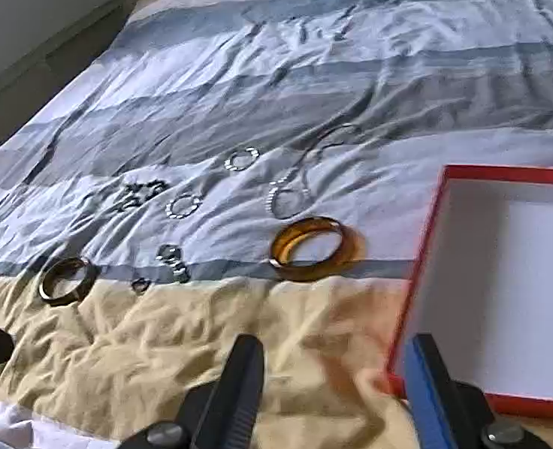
what's the real distance the spot at pixel (479, 226) to the spot at pixel (509, 338)
In m, please. Return JSON.
Answer:
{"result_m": 0.116}
Camera distance of the spot at pixel (514, 218)? In m, please. Return JSON.
Answer:
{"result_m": 0.364}
From this vantage point, how far off is the spot at pixel (526, 311)? In m, please. Return JSON.
Answer:
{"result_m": 0.301}
